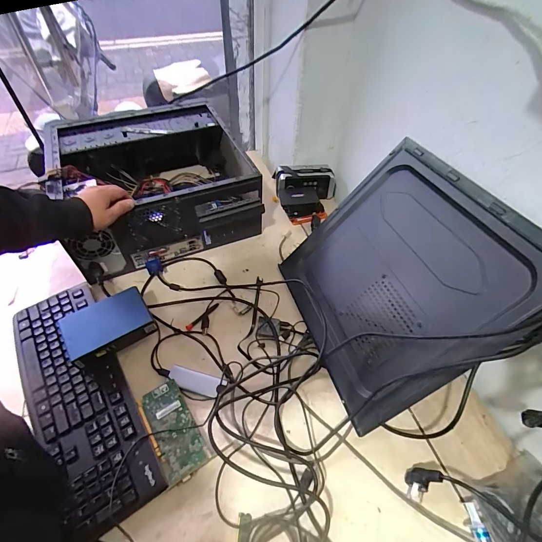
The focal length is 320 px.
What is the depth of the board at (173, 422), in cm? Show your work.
Endpoints: (150, 390), (192, 474)
True size ≈ 14.9 cm
Apparent size = sqrt((192 - 150)^2 + (474 - 390)^2) = 94 px
Distance = focal length * true size / apparent size = 320 * 14.9 / 94 = 50.7 cm
